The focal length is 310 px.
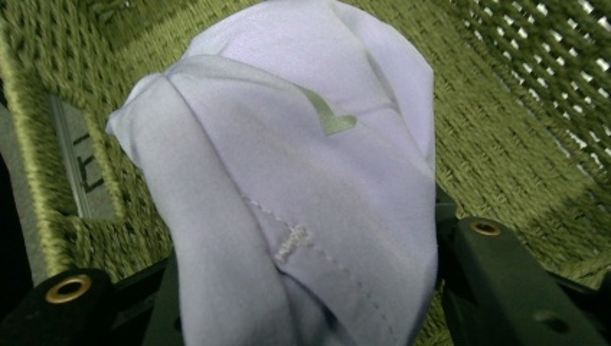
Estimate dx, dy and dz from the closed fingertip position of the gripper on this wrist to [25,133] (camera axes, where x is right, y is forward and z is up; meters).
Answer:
(-0.130, 0.021, 0.019)

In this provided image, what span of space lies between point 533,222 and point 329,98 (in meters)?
0.180

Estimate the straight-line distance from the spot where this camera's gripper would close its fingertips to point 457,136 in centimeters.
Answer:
13.9

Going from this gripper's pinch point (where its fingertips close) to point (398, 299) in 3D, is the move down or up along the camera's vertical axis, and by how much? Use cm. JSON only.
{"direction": "down", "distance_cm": 2.5}

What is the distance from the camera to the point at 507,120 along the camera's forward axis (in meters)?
0.206

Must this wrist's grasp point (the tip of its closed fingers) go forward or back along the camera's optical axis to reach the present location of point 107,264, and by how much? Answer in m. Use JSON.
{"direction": "forward", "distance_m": 0.031}

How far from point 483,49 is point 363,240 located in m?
0.213

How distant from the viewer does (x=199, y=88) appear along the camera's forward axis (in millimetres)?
70

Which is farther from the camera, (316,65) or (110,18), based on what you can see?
(110,18)

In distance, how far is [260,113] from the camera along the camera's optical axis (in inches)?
2.83

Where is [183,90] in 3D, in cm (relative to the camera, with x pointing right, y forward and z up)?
(-2.7, 6.9, 1.8)

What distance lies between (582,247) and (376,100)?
0.185 metres

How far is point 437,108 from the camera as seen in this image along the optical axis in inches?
8.55

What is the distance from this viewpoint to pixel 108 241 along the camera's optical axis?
150mm

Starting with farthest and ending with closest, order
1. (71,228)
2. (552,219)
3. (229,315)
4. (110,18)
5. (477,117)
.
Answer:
1. (110,18)
2. (477,117)
3. (552,219)
4. (71,228)
5. (229,315)

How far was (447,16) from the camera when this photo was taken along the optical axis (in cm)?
23.1

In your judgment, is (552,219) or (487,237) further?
(552,219)

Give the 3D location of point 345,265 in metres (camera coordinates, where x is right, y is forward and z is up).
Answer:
(0.008, 0.065, -0.019)

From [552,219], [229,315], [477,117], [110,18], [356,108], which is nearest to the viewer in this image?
[229,315]

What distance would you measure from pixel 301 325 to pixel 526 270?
4.6 cm

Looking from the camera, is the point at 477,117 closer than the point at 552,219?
No

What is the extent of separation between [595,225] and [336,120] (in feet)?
0.659

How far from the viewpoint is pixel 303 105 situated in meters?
0.076

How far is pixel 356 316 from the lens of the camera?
0.065 metres

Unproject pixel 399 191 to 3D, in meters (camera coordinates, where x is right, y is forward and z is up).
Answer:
(0.023, 0.077, -0.004)

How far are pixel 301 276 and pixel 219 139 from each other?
33 mm

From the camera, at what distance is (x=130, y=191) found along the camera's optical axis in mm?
190
